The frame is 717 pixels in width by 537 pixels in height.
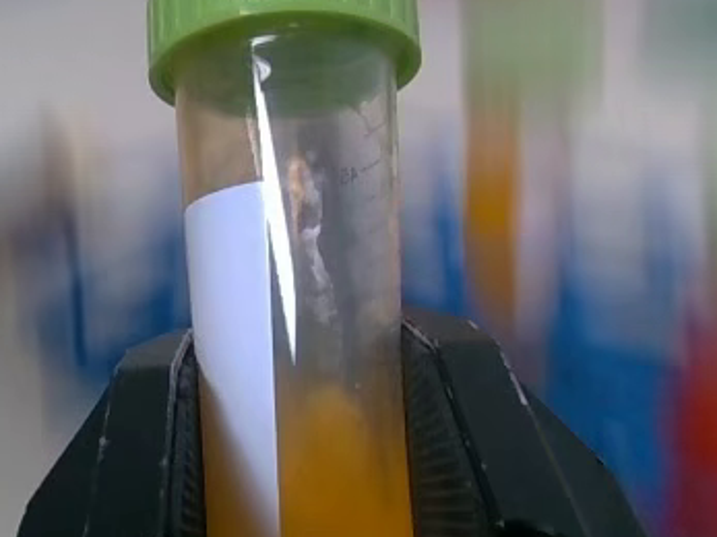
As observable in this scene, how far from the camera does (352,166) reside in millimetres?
90

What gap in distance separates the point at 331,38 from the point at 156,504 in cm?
5.2

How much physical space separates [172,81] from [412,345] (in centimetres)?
4.1

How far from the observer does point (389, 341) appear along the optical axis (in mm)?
92

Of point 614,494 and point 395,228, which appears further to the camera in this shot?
point 395,228

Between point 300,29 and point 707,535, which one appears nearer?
point 300,29

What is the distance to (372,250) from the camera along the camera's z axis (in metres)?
0.09

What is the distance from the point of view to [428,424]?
0.271ft

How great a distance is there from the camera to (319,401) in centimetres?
8.7

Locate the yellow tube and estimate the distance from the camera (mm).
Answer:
[290, 333], 87 mm

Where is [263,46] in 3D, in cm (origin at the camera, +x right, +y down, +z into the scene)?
(-1.0, -2.3, 8.8)

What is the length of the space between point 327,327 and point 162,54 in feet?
0.12

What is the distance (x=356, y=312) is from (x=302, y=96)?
0.077 ft

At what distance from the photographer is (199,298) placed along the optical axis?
0.09 meters

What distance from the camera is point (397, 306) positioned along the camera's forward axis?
95 millimetres

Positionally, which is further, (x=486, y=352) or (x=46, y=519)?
(x=486, y=352)

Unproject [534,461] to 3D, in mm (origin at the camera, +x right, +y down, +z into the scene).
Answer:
(15, 16, 70)

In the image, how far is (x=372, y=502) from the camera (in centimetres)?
8.8
